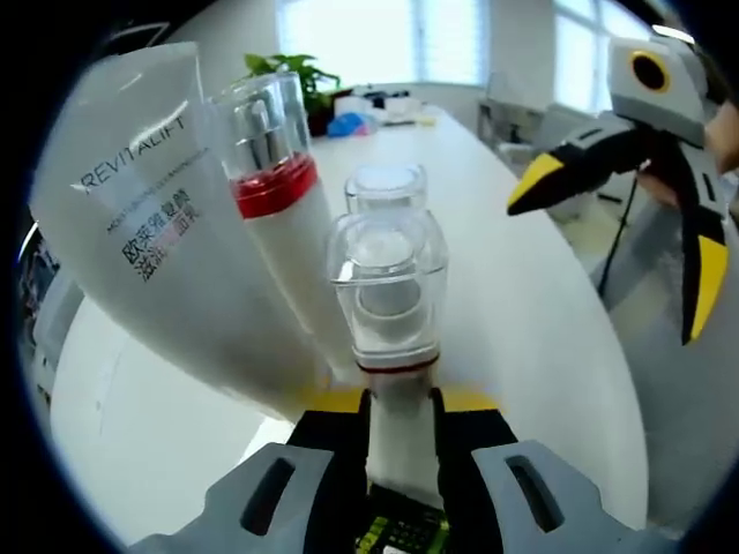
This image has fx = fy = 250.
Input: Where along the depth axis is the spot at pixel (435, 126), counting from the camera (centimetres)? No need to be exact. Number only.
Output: 68
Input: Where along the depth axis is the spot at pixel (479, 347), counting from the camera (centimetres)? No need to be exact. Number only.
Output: 16
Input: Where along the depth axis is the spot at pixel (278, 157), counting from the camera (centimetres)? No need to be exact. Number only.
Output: 7
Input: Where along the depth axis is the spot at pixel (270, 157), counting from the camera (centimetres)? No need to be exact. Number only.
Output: 7
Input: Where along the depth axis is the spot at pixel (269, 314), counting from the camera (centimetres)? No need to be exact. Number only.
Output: 8
